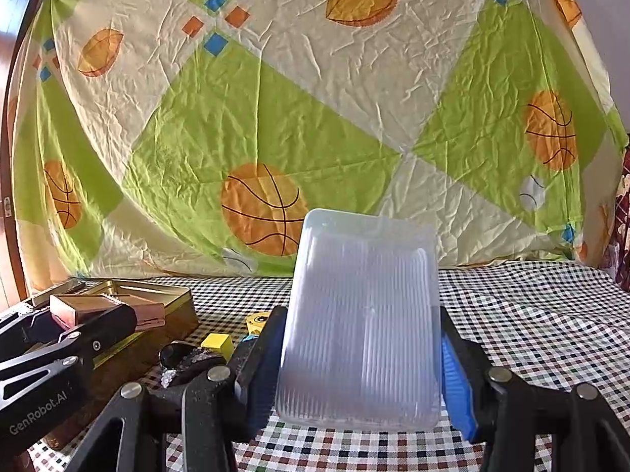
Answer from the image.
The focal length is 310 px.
Question: The translucent ribbed plastic tray at (361,320) — how wide is it in reality?
A) 26mm
B) 13mm
C) 51mm
Answer: C

Question: Please tell me the depth of the yellow cube at (217,343) as seen from the camera.
A) 394mm
B) 562mm
C) 276mm
D) 194mm
Answer: C

